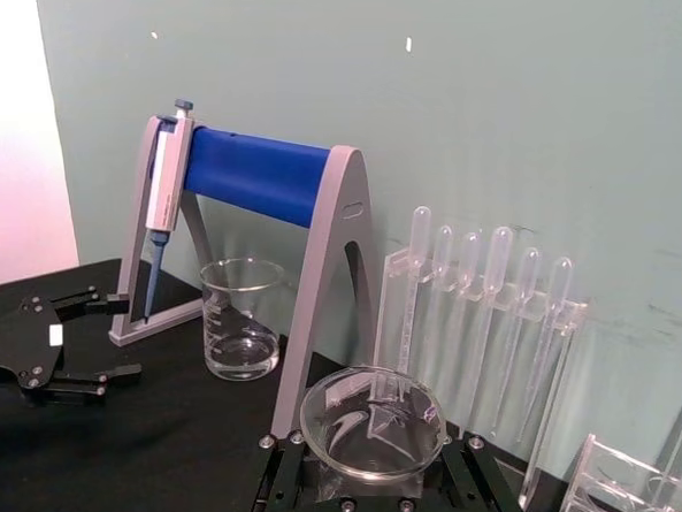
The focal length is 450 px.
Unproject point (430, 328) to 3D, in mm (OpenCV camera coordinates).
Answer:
(88, 71, 442)

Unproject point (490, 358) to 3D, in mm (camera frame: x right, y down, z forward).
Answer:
(138, 95, 415)

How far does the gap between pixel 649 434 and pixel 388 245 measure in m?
0.273

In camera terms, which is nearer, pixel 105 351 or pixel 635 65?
pixel 635 65

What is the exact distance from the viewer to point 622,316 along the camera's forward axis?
1.113 feet

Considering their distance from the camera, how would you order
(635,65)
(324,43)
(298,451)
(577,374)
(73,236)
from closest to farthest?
(298,451) → (635,65) → (577,374) → (324,43) → (73,236)

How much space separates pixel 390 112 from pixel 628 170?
0.678 ft

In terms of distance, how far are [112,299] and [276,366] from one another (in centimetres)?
21.3

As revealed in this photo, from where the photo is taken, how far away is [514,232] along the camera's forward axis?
377mm

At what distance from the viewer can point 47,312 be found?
0.348 m

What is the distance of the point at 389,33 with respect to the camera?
0.409 metres

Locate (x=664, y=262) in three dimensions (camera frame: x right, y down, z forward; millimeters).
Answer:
(228, 5, 313)

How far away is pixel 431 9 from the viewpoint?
1.241 ft

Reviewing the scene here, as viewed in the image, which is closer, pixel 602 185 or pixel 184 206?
pixel 602 185

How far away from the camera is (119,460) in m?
0.391

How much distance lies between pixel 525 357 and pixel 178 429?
12.88 inches

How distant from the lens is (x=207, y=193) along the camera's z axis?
465mm

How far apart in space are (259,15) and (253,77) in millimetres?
66

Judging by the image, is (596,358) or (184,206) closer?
(596,358)

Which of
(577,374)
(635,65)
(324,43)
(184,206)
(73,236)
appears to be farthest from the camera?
(73,236)

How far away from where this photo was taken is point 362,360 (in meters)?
0.527

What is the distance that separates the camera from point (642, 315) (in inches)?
13.00

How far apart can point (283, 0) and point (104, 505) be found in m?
0.498
